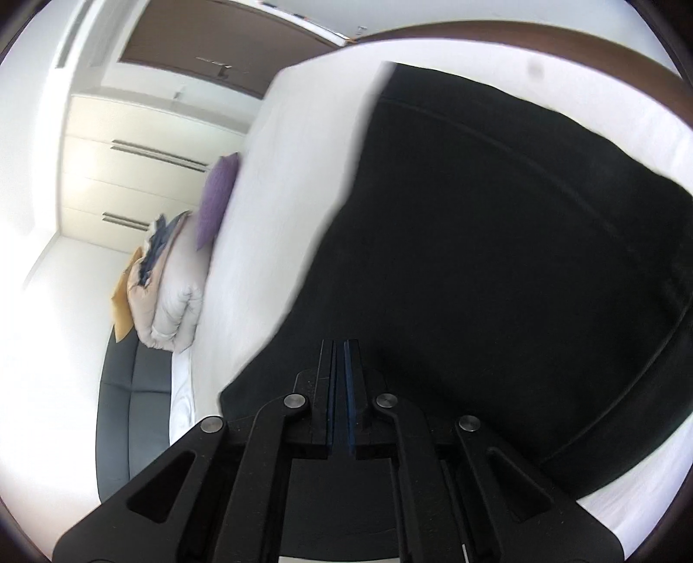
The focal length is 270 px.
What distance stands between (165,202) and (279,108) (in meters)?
1.856

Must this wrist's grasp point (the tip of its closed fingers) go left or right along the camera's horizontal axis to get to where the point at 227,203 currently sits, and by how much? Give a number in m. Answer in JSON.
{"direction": "left", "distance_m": 0.430}

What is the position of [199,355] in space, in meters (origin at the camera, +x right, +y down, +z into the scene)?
(-0.506, 0.263, 0.846)

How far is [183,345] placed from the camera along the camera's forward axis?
111.9cm

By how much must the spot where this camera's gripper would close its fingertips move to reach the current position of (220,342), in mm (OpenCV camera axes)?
(-254, 90, 387)

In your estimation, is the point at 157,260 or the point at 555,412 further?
the point at 157,260

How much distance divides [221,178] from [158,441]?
1466mm

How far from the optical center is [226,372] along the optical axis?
1.425 ft

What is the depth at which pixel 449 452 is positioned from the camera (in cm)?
6.7

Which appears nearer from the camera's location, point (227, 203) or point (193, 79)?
point (227, 203)

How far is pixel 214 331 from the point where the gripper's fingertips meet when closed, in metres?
0.580

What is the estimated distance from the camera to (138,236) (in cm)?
193.1

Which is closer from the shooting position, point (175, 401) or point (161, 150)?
point (175, 401)

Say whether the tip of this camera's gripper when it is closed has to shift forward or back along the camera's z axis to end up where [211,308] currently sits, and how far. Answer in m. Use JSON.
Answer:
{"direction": "forward", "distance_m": 0.597}

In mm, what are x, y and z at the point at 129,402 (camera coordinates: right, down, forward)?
(-1340, 758, 1181)

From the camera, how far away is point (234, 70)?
167.4cm

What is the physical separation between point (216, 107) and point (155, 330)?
1.977 m

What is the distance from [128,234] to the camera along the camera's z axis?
1.880 meters

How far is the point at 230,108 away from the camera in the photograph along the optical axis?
1.882 m

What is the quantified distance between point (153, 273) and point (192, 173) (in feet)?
4.128

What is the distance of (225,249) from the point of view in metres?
0.696

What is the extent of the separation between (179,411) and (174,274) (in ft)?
2.412

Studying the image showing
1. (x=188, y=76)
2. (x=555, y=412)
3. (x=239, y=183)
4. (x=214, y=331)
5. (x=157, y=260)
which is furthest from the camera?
(x=188, y=76)

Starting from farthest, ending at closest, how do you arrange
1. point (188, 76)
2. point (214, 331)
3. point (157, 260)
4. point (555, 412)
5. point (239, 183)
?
point (188, 76) > point (157, 260) > point (239, 183) > point (214, 331) > point (555, 412)

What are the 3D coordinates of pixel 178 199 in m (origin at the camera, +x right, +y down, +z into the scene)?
(-1.361, -0.689, 1.888)

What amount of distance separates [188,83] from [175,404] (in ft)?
8.205

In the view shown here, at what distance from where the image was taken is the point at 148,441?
1.060 m
